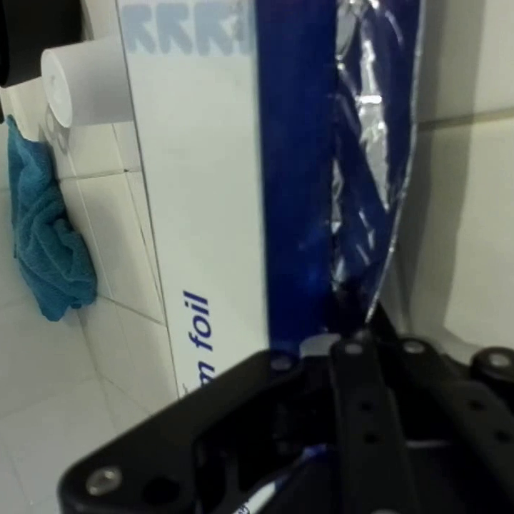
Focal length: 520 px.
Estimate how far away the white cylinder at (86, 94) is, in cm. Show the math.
True size ≈ 3.9 cm
Endpoints: (77, 44), (93, 125)
Apparent size = √((93 - 77)² + (125 - 44)²) = 83 px
Depth = focal length × true size / apparent size = 520 × 3.9 / 83 = 24.4 cm
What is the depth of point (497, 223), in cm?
14.4
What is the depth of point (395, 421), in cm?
9.3
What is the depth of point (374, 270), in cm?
14.7
